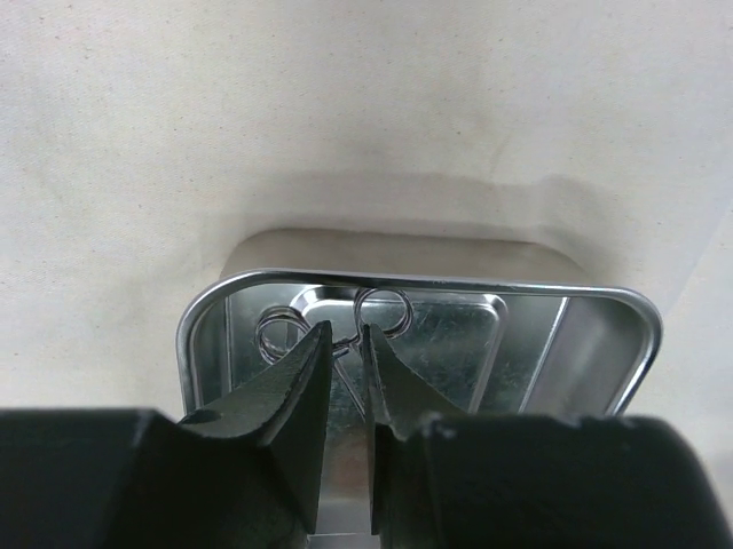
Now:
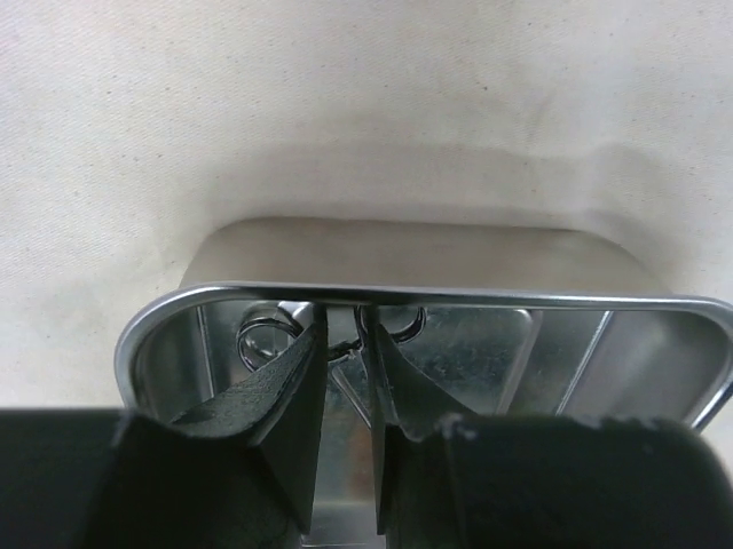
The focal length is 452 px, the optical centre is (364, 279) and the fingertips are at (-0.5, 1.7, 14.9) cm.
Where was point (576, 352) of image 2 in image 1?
[537, 345]
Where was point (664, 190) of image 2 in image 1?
[597, 212]
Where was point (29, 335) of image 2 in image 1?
[82, 325]
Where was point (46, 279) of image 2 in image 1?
[106, 276]
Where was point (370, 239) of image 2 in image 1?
[371, 245]
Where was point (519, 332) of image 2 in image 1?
[489, 327]
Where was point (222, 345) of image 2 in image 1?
[244, 339]
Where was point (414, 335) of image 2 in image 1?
[402, 331]
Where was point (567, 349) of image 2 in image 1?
[529, 342]
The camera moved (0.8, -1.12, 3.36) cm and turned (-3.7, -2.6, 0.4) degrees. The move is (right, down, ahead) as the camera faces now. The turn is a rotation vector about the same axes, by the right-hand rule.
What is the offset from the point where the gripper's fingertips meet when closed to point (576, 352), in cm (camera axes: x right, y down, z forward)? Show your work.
Match in image 1: (537, 345)
Lens distortion: small
Corrected for the turn = (537, 345) rotated by (3.7, 2.6, -0.4) degrees = (560, 315)
Parallax in y = 315 - 352 = -37 px
Pixels from centre = 315 - 279 = 36 px
Depth = (focal length * move down - pixels from centre * move ahead) / parallax = (452 * (-1.12) - 36 * 3.36) / (-37) = (-506.24 - 120.96) / (-37) = -627.2 / (-37) = 17.0 cm
Right of the camera = (x - centre x) * depth / focal length = (576 - 364) * 17.0 / 452 = 8.0 cm
Down from the camera = (y - centre y) * depth / focal length = (352 - 279) * 17.0 / 452 = 2.7 cm
From the fingertips = (right, down, depth) - fingertips = (8.0, 2.7, 17.0) - (-0.5, 1.7, 14.9) = (8.5, 1.0, 2.1) cm
Between the fingers? no
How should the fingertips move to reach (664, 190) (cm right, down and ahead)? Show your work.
Match in image 1: (597, 212)
Lens distortion: small
Corrected for the turn = (597, 212) rotated by (3.7, 2.6, -0.4) degrees = (626, 178)
Parallax in x = 626 - 664 = -38 px
Pixels from centre = 626 - 364 = 262 px
Depth = (focal length * move right - pixels from centre * move ahead) / parallax = (452 * 0.8 - 262 * 3.36) / (-38) = (361.6 - 880.32) / (-38) = -518.72 / (-38) = 13.7 cm
Right of the camera: about 9.3 cm
Down from the camera: about -2.7 cm
From the fingertips = (right, down, depth) - fingertips = (9.3, -2.7, 13.7) - (-0.5, 1.7, 14.9) = (9.8, -4.4, -1.2) cm
Between the fingers? no
